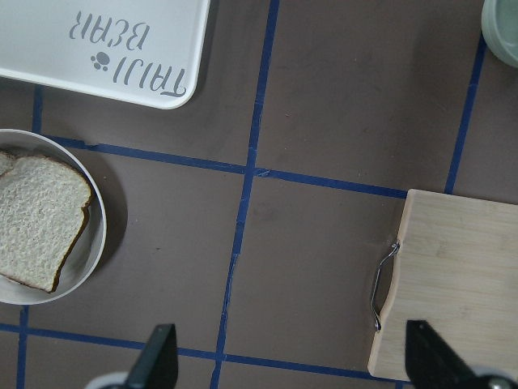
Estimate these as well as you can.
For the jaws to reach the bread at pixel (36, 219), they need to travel 25.5 cm to the left, 0.4 cm up and 24.5 cm forward.
